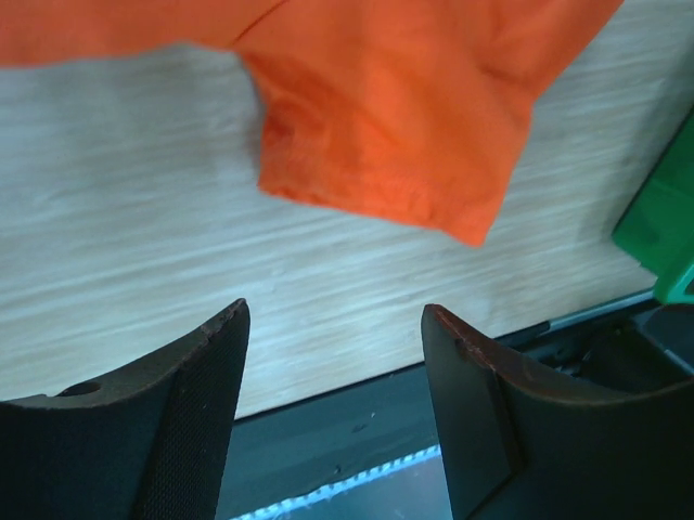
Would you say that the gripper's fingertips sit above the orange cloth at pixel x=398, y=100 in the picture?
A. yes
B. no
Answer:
B. no
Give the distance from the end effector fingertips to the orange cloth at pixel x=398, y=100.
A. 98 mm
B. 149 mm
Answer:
A. 98 mm
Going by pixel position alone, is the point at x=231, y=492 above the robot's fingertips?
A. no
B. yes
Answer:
A. no
